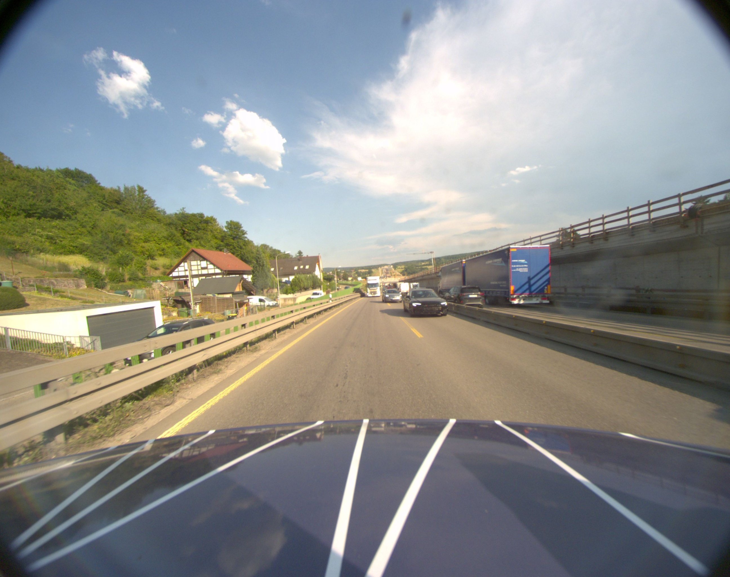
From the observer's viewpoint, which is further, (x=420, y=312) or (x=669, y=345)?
(x=420, y=312)

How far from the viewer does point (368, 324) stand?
11666mm

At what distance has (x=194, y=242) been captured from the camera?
236ft

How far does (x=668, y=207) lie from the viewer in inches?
513

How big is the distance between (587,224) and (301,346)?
21.2 meters

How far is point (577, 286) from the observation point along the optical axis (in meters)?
20.6

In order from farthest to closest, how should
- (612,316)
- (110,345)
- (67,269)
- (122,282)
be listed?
(122,282), (67,269), (110,345), (612,316)

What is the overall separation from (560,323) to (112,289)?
143ft

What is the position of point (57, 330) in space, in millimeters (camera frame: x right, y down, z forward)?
(-16421, 2101, 13640)

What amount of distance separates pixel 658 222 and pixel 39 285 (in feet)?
161

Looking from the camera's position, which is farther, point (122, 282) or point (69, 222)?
point (69, 222)

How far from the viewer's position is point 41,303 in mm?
20681

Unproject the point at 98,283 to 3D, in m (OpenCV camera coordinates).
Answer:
(-30.85, -0.86, 29.57)

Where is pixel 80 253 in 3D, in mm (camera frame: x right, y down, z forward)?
(-43113, -5711, 38678)

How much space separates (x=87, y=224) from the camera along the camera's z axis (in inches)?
1672

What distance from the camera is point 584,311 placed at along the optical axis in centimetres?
1451

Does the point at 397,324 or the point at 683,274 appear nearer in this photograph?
the point at 397,324

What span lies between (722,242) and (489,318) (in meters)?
11.8

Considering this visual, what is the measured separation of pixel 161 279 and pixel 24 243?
45.1 ft

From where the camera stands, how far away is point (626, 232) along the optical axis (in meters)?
15.4

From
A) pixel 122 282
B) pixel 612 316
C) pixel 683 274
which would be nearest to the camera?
pixel 612 316

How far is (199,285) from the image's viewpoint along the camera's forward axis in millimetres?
35951

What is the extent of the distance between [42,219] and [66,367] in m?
49.3
